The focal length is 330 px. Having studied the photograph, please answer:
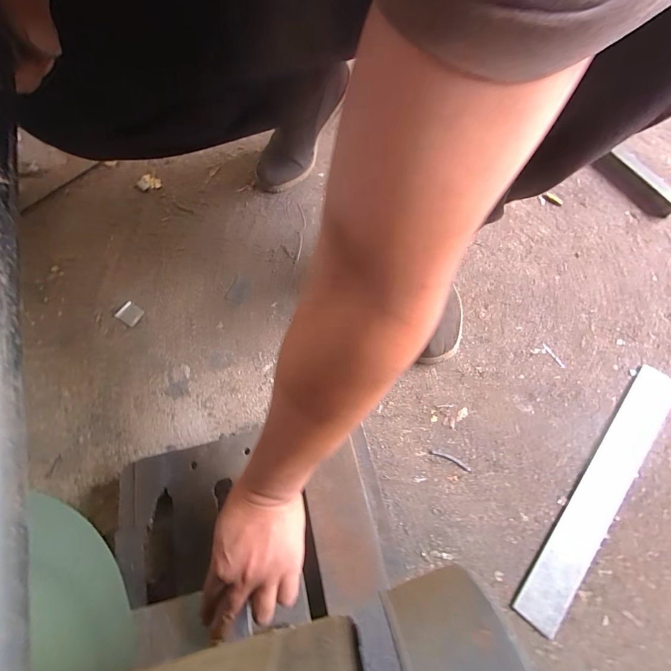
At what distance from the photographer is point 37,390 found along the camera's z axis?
1.727 feet

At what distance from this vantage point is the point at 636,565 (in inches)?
16.52

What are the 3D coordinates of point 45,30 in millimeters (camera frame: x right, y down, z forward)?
(-159, -167, 183)

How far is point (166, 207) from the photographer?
657 millimetres

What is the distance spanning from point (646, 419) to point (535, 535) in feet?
0.789

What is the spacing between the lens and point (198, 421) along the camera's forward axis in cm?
49.7

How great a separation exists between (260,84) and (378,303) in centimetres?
42.1

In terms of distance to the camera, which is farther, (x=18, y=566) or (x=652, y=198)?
(x=652, y=198)

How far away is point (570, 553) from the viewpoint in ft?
1.393

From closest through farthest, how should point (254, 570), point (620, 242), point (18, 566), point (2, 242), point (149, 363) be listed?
point (18, 566) < point (2, 242) < point (254, 570) < point (149, 363) < point (620, 242)

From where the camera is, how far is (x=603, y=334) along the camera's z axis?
536mm

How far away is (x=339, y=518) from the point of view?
1.278 feet

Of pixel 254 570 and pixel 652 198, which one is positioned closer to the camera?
pixel 254 570

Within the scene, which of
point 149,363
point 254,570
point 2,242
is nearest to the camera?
point 2,242

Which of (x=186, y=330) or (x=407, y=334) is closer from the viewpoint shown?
(x=407, y=334)

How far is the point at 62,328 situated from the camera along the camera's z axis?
1.892 ft

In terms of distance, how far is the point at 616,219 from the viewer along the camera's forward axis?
2.035ft

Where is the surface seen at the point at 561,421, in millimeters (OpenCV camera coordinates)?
(329, 126, 485)

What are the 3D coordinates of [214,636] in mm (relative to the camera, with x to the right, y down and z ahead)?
(-119, 296, 327)

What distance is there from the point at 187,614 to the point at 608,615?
19.49 inches

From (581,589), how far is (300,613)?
0.350 metres

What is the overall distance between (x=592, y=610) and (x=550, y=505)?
0.118 meters

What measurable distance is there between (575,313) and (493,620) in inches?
21.27
